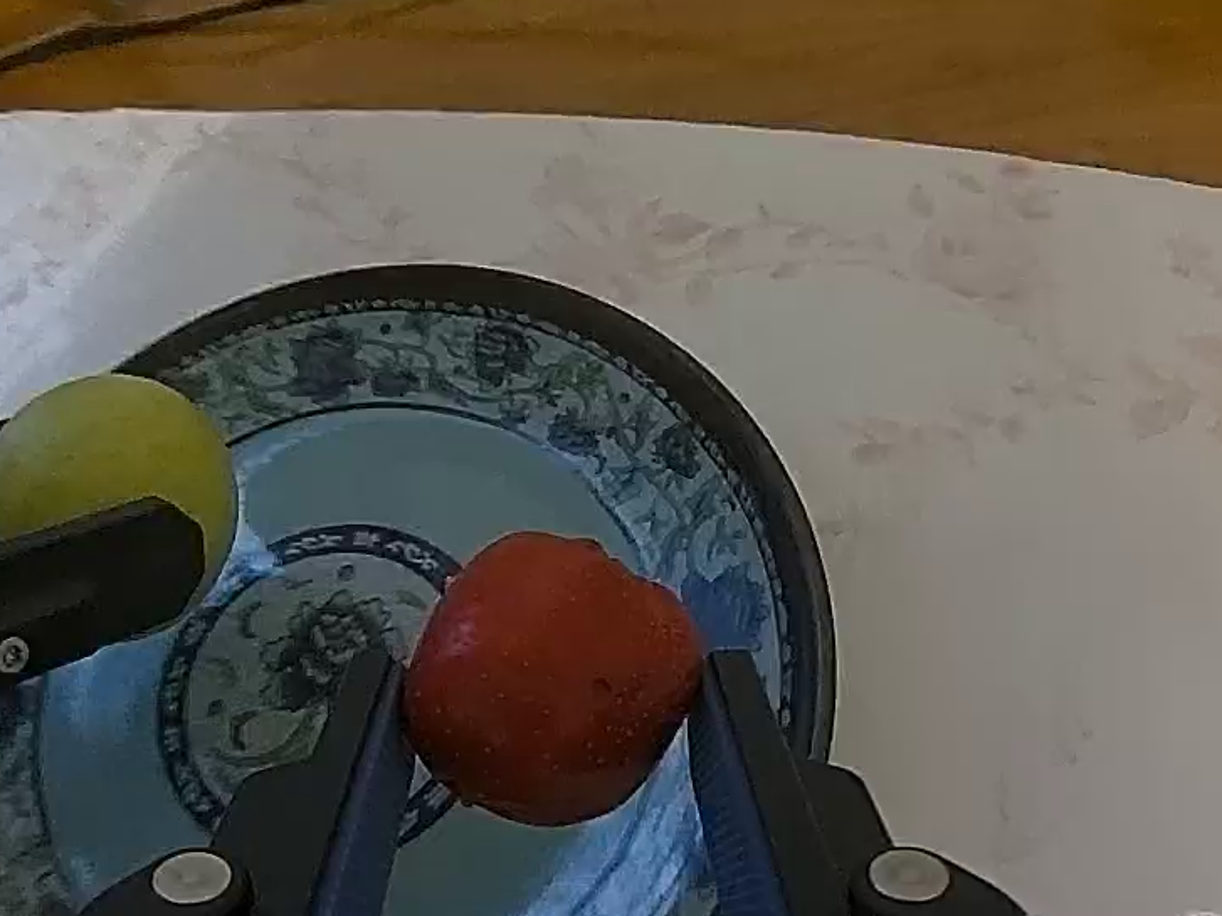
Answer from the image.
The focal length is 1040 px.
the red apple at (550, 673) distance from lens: 10.4 centimetres.
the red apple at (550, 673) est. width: 3.0 centimetres.
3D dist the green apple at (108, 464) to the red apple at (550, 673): 8.4 centimetres.
